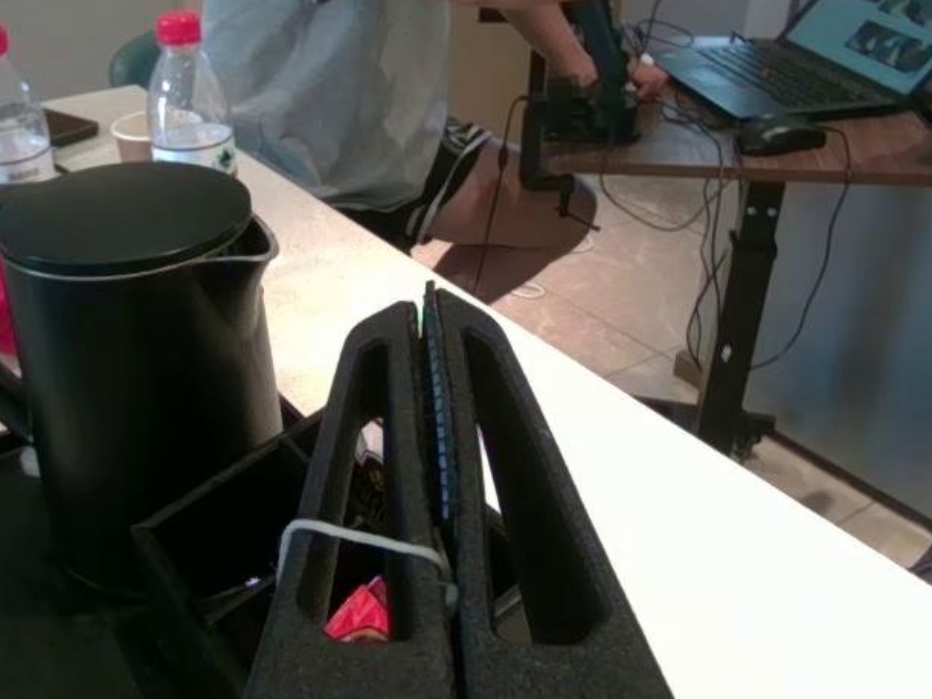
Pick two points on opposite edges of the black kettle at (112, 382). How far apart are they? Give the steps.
True span: about 21.0 cm
Endpoints: (100, 168), (125, 590)
Span in pixels = sqrt((125 - 100)^2 + (590 - 168)^2) = 423 px
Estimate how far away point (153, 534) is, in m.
0.447
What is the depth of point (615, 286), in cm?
232.3
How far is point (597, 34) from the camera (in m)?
1.160
